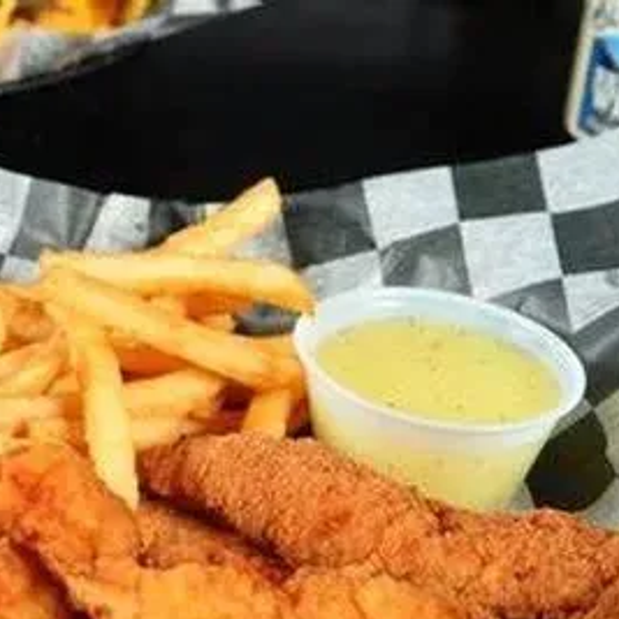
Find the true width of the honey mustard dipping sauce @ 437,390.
2.4 in.
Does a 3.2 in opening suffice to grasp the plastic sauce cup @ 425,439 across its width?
Yes.
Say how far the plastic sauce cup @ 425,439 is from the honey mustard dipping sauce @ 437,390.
0.9 in.
